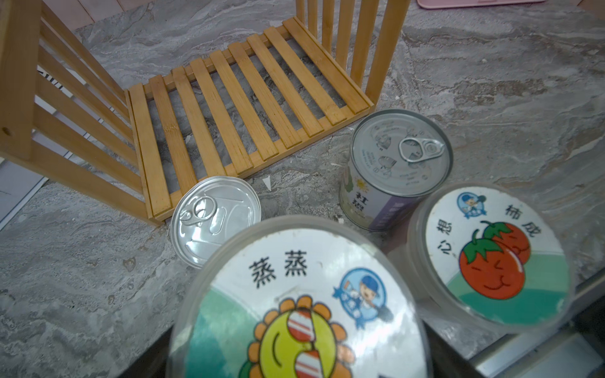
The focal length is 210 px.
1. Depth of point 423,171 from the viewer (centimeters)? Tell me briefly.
From the viewpoint of this photo, point 423,171 is 15.4 cm away.
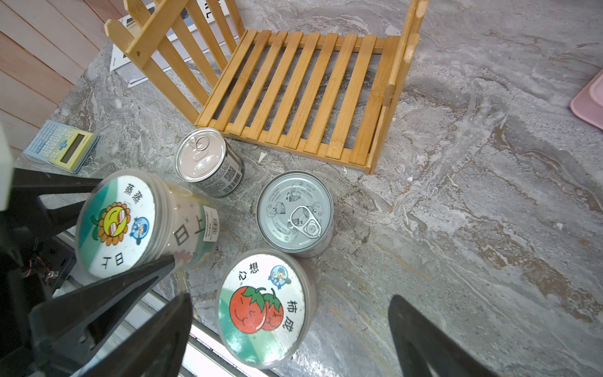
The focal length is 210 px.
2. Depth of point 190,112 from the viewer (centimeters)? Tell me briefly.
From the viewpoint of this photo, point 190,112 is 34.1 cm away.
